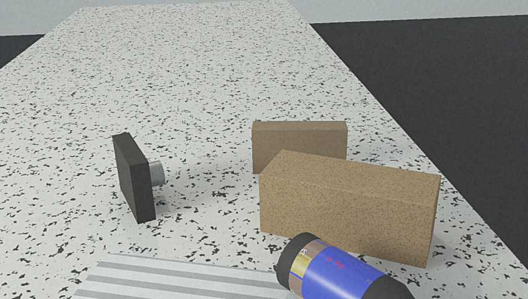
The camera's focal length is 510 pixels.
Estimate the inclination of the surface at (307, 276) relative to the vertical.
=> 29°.
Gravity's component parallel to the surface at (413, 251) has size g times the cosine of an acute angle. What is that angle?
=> 0°.
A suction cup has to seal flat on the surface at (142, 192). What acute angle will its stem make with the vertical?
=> 90°.
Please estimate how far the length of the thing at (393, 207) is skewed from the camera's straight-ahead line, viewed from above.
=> 66°.
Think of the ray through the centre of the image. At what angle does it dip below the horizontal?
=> 25°.
